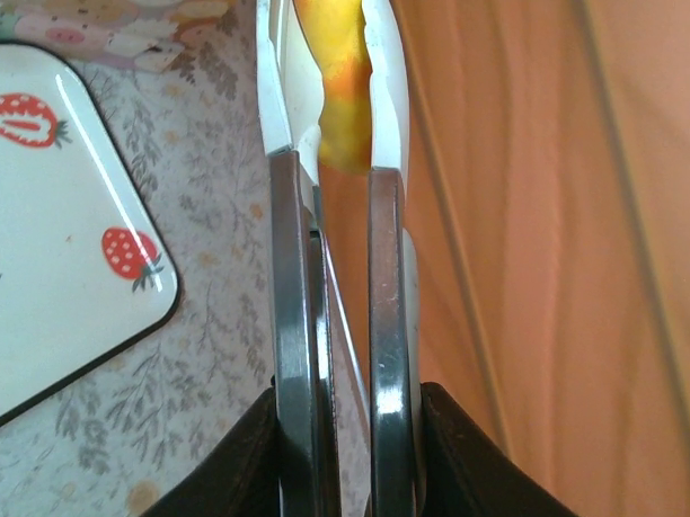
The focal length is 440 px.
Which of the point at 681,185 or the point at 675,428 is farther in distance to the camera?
the point at 675,428

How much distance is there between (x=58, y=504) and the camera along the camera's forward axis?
1.074ft

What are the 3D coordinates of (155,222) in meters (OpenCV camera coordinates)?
(-0.191, -0.036, 0.438)

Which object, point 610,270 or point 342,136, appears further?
point 610,270

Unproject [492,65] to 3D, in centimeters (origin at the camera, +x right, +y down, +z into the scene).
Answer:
(17.6, -23.1, 52.4)

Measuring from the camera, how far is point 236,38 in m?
0.584

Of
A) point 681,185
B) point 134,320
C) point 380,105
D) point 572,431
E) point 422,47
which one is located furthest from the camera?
point 422,47

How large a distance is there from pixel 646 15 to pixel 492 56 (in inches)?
5.98

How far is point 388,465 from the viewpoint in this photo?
77 millimetres

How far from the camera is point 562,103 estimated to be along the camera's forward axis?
48.9 cm

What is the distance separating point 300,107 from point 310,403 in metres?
0.073

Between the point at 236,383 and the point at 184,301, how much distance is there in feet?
0.355

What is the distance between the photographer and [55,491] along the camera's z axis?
32.8cm

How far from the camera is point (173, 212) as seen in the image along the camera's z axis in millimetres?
457

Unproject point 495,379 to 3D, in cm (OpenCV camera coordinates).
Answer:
(19.7, 15.8, 57.6)

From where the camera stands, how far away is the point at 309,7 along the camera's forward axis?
118 mm

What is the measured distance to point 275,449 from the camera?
0.248 feet

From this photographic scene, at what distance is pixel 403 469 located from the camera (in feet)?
0.252

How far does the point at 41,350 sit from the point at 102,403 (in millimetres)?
67

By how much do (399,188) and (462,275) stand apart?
50.8cm

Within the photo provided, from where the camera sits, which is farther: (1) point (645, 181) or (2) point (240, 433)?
(1) point (645, 181)

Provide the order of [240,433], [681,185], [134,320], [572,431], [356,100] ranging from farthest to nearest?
[572,431], [681,185], [134,320], [356,100], [240,433]

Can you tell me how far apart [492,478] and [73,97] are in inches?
17.90
